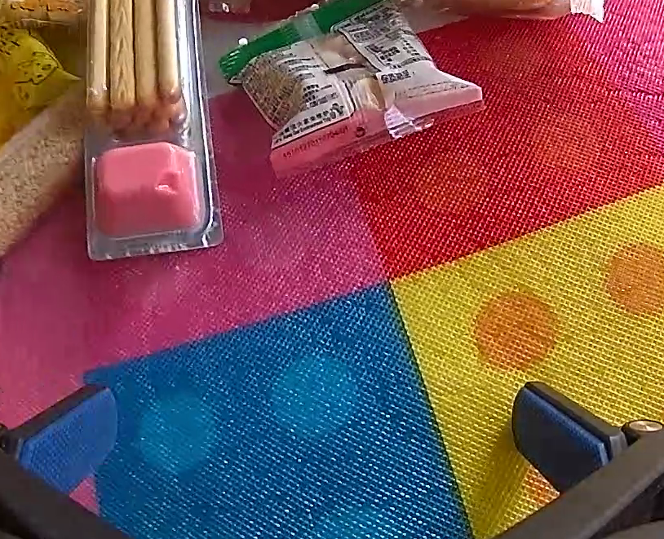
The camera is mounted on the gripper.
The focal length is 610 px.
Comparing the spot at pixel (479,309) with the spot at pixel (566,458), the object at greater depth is the spot at pixel (479,309).
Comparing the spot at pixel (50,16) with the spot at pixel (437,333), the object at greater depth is the spot at pixel (50,16).
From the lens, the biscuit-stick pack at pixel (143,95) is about 7.5 in away.
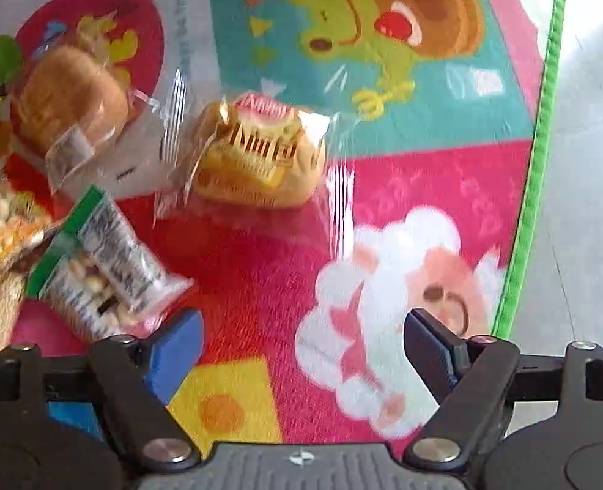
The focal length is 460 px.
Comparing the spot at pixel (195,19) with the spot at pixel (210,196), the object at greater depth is the spot at pixel (195,19).
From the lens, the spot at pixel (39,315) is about 9.0 in away.
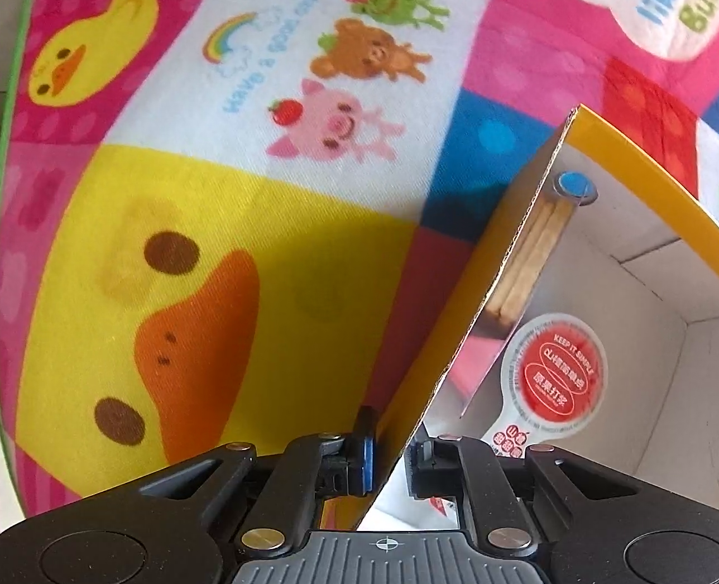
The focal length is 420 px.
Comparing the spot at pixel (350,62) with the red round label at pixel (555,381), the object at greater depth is the spot at pixel (350,62).
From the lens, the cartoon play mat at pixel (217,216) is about 7.9 in away.
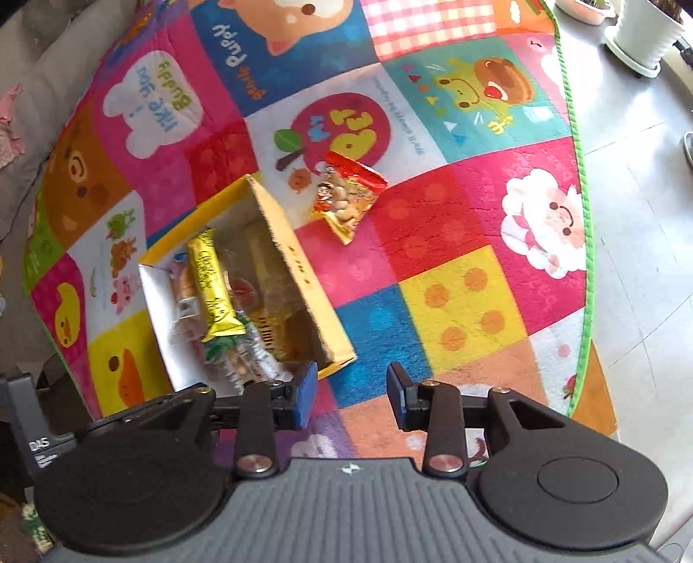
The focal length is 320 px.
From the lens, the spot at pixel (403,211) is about 12.6 in away.
